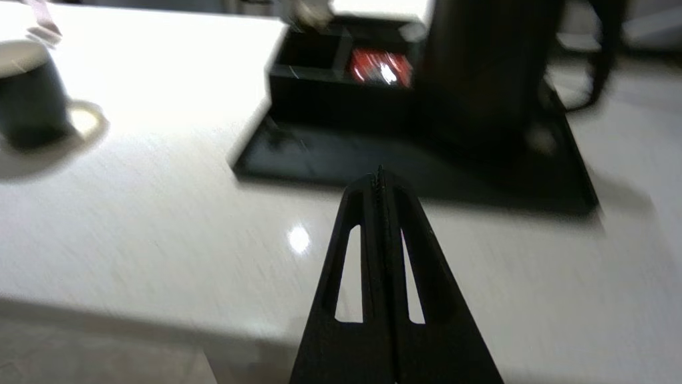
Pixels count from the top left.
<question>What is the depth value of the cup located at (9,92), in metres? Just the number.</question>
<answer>0.417</answer>
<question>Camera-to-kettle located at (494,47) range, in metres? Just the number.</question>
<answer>0.369</answer>
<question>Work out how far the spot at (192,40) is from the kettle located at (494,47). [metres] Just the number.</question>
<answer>0.454</answer>
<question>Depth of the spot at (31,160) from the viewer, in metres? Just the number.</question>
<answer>0.432</answer>
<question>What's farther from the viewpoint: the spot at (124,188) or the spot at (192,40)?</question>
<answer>spot at (192,40)</answer>
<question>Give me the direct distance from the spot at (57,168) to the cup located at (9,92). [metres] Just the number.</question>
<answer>0.083</answer>
